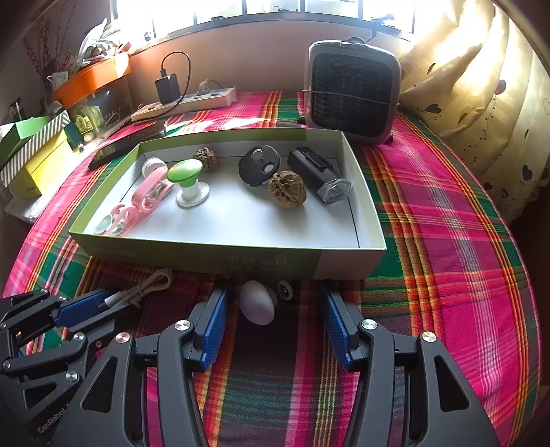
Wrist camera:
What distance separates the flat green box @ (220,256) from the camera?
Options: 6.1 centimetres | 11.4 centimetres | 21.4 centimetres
11.4 centimetres
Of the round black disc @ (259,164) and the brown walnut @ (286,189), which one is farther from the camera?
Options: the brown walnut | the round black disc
the round black disc
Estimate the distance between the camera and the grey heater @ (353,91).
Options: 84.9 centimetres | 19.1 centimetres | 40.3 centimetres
19.1 centimetres
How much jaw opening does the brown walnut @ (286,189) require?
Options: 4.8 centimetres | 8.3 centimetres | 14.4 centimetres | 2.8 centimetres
2.8 centimetres
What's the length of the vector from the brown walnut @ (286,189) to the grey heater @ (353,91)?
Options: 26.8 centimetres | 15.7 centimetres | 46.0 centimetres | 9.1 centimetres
15.7 centimetres
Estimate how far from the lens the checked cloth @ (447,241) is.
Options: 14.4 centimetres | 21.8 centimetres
14.4 centimetres
